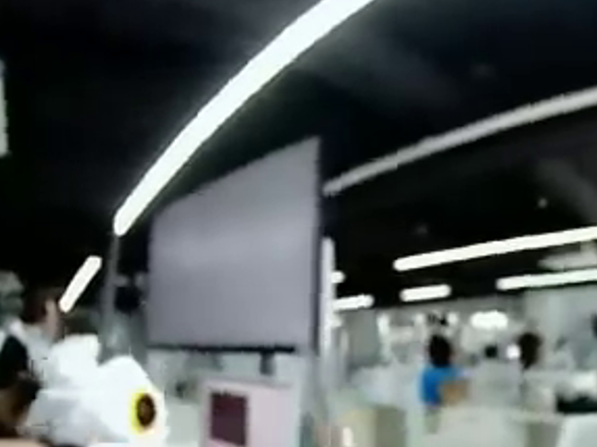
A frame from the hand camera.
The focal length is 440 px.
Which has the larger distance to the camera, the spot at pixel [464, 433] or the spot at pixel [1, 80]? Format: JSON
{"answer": "spot at pixel [464, 433]"}
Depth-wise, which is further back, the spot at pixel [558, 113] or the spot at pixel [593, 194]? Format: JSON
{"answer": "spot at pixel [593, 194]"}
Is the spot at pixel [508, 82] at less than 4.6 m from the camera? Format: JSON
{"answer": true}
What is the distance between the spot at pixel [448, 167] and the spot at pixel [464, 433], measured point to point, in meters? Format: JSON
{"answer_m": 2.17}
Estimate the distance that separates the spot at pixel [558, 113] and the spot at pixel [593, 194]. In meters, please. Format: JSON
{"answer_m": 1.74}
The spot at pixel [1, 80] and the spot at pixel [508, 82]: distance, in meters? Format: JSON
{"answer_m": 2.98}
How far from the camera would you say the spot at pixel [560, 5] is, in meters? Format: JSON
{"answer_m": 1.92}
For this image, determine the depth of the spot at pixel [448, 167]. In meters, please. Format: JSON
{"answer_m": 3.60}
